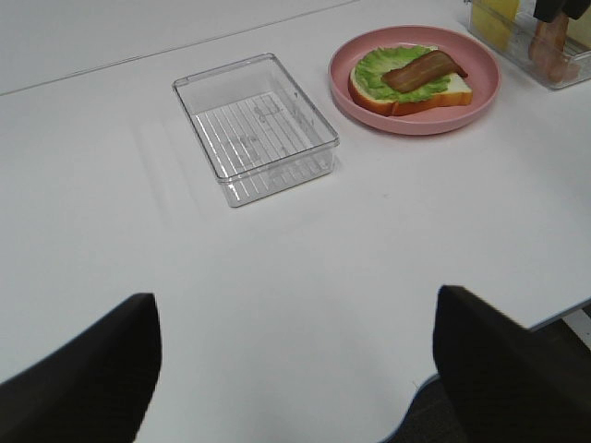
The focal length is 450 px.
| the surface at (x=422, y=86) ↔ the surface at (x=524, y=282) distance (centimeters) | 26 |
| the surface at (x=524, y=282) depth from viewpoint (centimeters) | 40 |
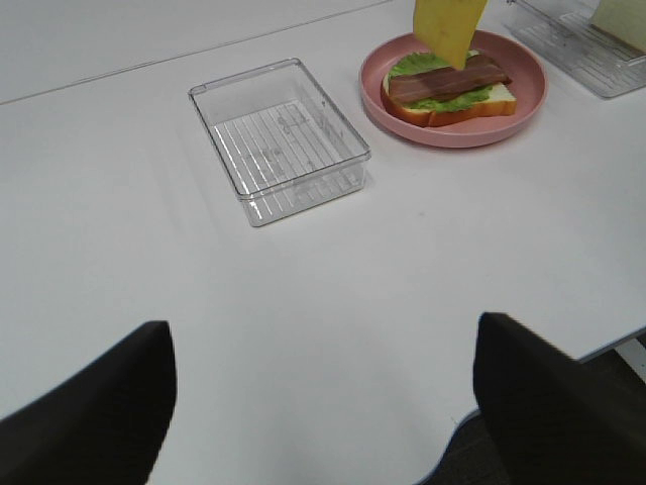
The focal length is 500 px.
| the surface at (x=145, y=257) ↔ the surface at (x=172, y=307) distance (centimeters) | 7 |
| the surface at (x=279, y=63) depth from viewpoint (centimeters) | 57 |
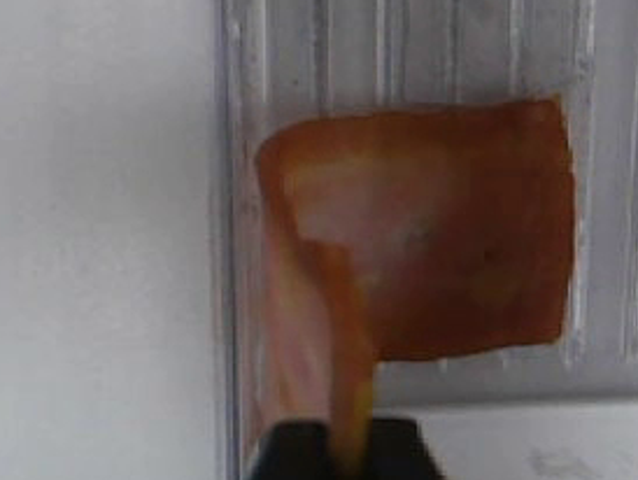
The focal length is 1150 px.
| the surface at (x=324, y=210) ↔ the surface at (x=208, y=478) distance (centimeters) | 5 |
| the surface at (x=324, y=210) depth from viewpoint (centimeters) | 19 |
